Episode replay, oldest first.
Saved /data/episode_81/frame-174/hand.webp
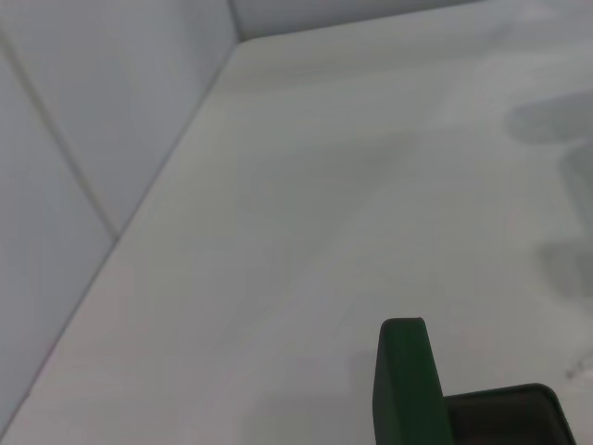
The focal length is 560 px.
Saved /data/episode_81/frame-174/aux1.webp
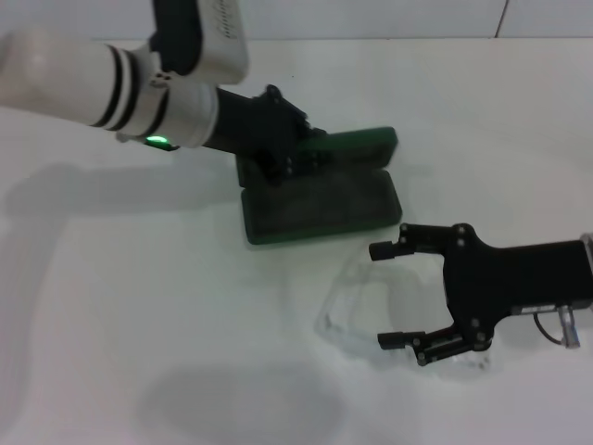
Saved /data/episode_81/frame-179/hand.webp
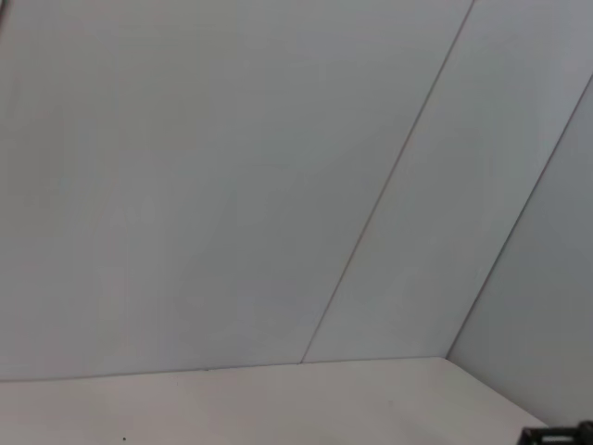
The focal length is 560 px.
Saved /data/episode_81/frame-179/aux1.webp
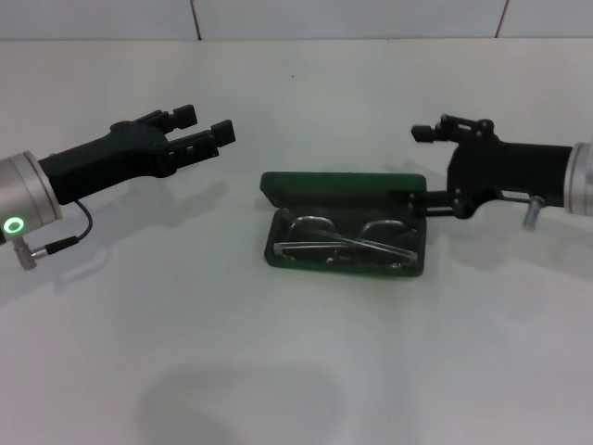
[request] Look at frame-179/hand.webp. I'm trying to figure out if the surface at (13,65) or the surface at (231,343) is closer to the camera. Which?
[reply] The surface at (13,65).
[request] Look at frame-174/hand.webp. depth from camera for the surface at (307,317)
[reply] 33.9 cm.
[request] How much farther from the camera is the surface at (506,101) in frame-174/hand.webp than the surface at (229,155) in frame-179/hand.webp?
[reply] 8.5 cm.
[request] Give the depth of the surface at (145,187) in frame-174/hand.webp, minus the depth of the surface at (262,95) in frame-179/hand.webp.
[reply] 11.1 cm.
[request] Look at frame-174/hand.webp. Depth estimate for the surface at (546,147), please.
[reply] 41.7 cm.
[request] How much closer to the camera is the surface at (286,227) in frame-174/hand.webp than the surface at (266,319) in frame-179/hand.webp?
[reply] 8.8 cm.
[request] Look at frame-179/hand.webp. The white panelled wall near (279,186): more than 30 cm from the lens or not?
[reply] Yep.
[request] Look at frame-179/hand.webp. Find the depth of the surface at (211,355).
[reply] 46.4 cm.
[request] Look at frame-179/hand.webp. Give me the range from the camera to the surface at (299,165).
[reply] 44.2 cm.
